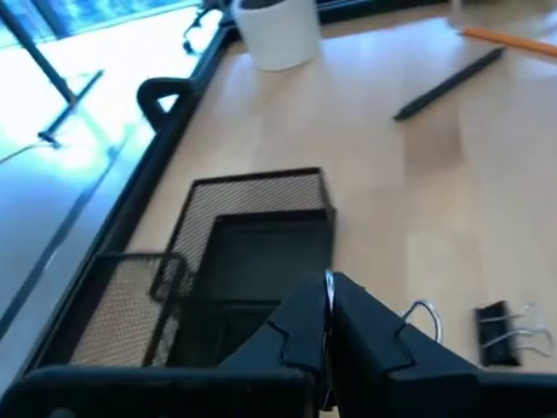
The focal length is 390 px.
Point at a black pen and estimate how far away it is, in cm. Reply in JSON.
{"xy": [431, 96], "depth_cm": 36.9}
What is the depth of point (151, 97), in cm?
47.8
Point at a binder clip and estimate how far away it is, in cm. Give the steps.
Position in the image: (498, 345)
Endpoints: (479, 336), (546, 329)
Size in the image = √((546 - 479)² + (336 - 329)²) = 67 px
Real size ≈ 3.9 cm
Depth = focal length · real size / size in the image = 390 · 3.9 / 67 = 22.7 cm
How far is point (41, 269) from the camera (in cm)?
163.4
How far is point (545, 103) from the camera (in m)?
0.333
